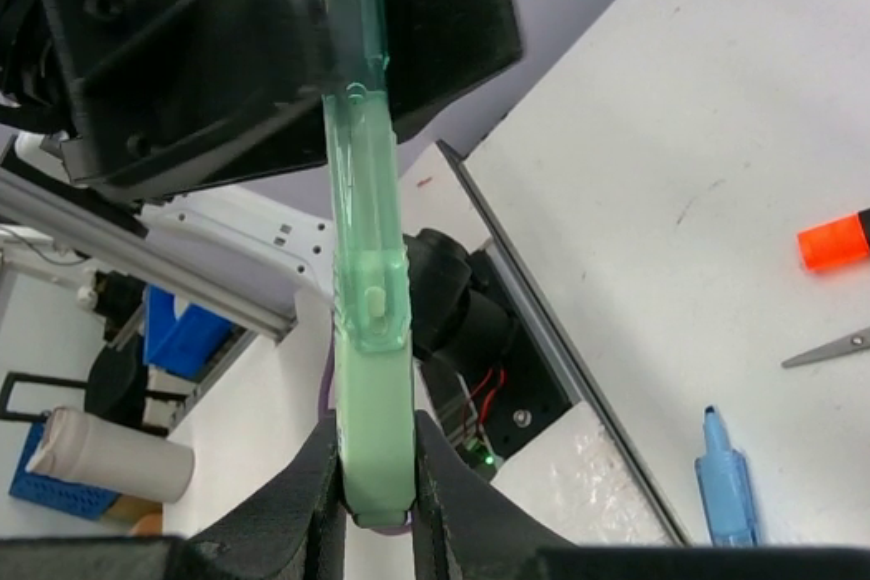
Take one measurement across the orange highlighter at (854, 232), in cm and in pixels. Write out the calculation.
Real size ≈ 2.5 cm
Endpoints: (849, 215), (863, 258)
Size in the image = sqrt((863 - 849)^2 + (258 - 215)^2) = 45 px
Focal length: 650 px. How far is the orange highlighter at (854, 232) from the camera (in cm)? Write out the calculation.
Depth = focal length * real size / size in the image = 650 * 2.5 / 45 = 36.1 cm
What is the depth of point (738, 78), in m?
0.477
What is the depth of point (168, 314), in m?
1.132
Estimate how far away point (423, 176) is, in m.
0.732
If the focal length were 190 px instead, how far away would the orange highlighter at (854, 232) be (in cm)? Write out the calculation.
Depth = focal length * real size / size in the image = 190 * 2.5 / 45 = 10.6 cm
